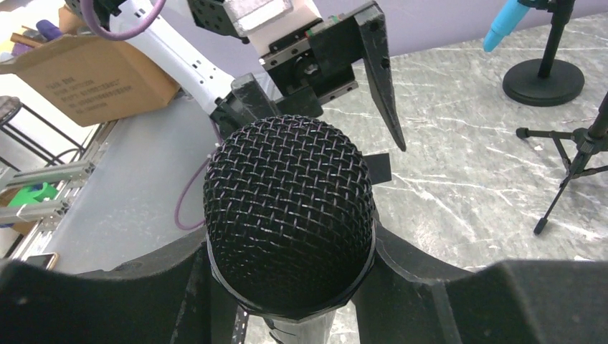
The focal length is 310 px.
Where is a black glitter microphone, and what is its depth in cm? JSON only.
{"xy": [290, 208], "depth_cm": 7.7}
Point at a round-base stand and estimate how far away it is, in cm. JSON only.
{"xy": [535, 91], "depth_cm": 51.7}
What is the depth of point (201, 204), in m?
0.59
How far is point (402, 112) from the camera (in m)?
0.60
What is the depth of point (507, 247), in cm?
39.3
